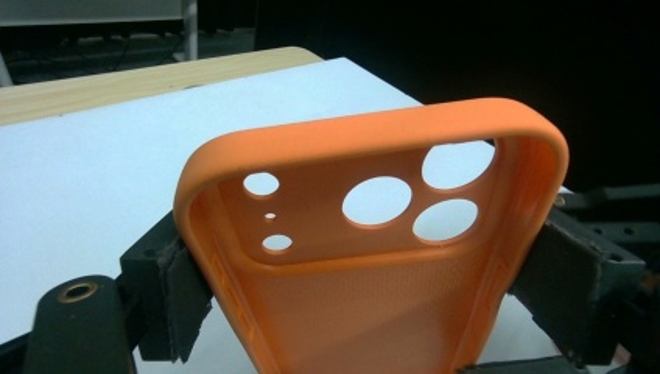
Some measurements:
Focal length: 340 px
Would you say the surface at (592,243) lies more than 10 cm from where the camera is?
no
Would you say the surface at (251,109) lies more than 23 cm from where the camera is?
yes
Would you say the surface at (154,86) lies more than 70 cm from where the camera is?
no
Would you say the surface at (483,250) lies more than 15 cm from where the camera is?
no
Would you say the surface at (505,246) lies more than 13 cm from where the camera is?
no
Would you say the surface at (291,310) lies more than 6 cm from where the camera is?
yes
Does the surface at (196,187) fall at a range of less than 3 cm from the camera?
no
How far is the surface at (291,310) to the surface at (251,109)? No need to be exact.
30 cm
